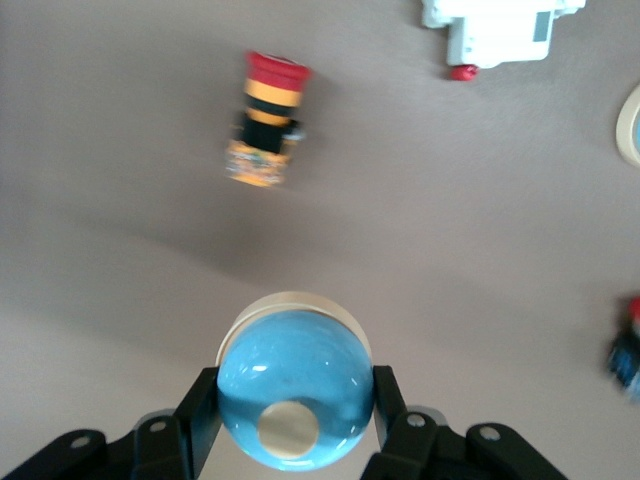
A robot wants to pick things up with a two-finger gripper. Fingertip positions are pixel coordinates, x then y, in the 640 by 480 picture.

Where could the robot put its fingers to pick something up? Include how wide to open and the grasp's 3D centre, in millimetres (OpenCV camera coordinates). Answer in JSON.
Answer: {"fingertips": [[229, 108], [318, 135]], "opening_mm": 60, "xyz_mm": [-31, -78, 252]}

